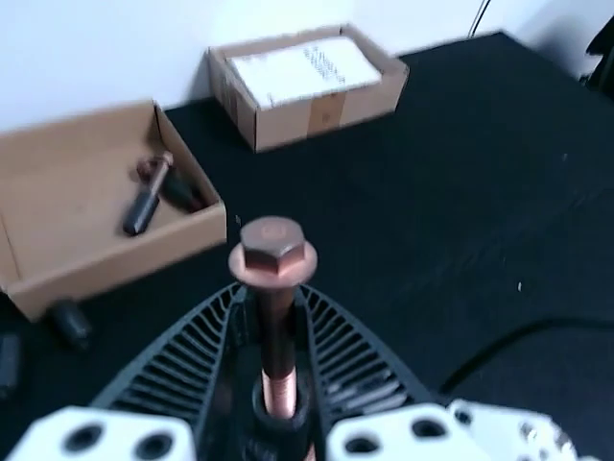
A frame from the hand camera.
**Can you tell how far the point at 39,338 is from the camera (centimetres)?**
31.5 cm

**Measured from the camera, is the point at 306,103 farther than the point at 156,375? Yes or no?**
Yes

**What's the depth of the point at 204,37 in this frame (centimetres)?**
48.6 cm

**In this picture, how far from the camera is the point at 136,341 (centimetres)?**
32.0 cm

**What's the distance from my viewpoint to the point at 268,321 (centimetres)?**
11.6 cm

